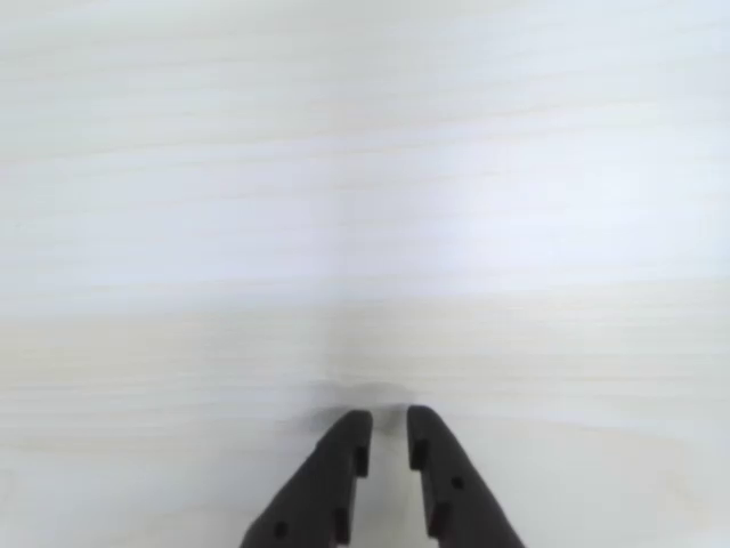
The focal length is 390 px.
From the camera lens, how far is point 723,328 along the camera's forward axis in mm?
126

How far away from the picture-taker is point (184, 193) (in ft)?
0.474

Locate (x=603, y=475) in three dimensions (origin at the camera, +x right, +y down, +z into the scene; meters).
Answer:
(0.089, 0.058, 0.130)

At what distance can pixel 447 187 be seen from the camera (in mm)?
136

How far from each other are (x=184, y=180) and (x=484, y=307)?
0.116 m

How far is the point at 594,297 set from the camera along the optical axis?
0.130 metres

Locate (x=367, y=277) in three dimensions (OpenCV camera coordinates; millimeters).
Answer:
(12, -8, 139)

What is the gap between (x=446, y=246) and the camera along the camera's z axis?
0.438 ft

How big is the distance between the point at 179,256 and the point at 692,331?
0.576ft

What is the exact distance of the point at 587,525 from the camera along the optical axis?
0.130 meters

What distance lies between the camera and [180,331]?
0.476 feet

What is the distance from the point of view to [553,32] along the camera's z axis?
13.0 cm

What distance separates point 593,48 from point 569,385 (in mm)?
111

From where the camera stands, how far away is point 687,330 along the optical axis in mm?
127

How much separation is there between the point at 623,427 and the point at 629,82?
0.370 ft

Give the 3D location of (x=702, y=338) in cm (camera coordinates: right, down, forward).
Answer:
(11.9, 1.2, 12.7)

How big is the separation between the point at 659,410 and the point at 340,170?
0.133 metres

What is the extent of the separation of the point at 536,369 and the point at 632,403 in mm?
32
